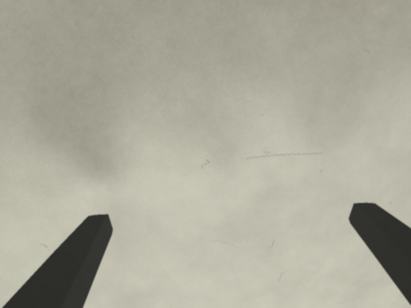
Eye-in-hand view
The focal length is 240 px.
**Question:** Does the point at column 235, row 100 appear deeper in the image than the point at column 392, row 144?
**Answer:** no

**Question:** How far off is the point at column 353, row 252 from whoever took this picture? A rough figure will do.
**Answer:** Close to 16 centimeters.

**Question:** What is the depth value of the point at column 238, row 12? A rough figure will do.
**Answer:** About 9 centimeters from the camera.

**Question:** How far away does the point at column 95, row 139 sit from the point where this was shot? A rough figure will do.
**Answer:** It's about 10 centimeters away.

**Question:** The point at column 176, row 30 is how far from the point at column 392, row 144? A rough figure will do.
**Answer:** approx 13 centimeters

